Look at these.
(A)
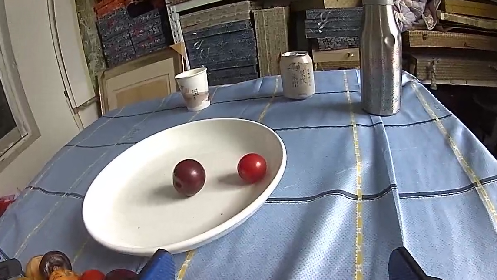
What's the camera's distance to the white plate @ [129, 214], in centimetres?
27.7 centimeters
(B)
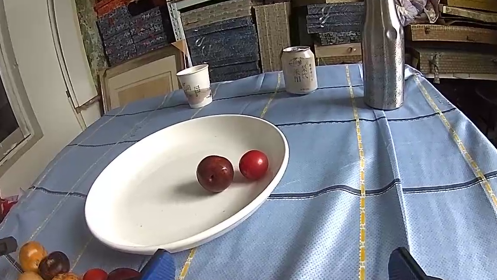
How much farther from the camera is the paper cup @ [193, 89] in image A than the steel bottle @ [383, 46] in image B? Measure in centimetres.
16.9 centimeters
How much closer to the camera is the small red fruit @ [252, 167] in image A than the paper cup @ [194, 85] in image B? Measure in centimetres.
23.8 centimeters
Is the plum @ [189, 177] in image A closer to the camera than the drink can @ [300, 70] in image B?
Yes
